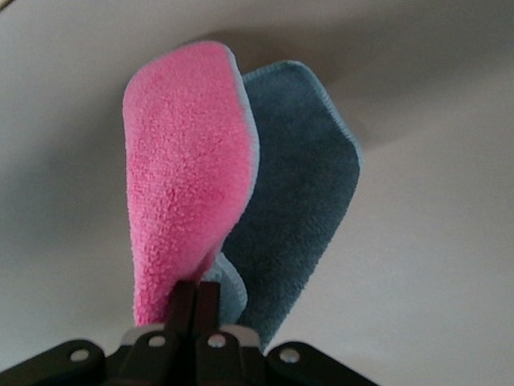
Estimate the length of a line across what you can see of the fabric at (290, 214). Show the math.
Actual size: about 17.1 cm
Endpoints: (275, 331), (309, 69)
Size in the image = sqrt((309 - 275)^2 + (331 - 69)^2) = 264 px
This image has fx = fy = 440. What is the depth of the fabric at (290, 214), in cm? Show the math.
Depth = focal length * actual size / size in the image = 440 * 17.1 / 264 = 28.5 cm
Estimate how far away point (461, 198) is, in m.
0.351
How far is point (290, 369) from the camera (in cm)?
10.5
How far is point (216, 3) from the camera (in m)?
0.295
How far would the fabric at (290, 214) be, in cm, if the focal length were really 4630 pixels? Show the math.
Depth = focal length * actual size / size in the image = 4630 * 17.1 / 264 = 299.9 cm
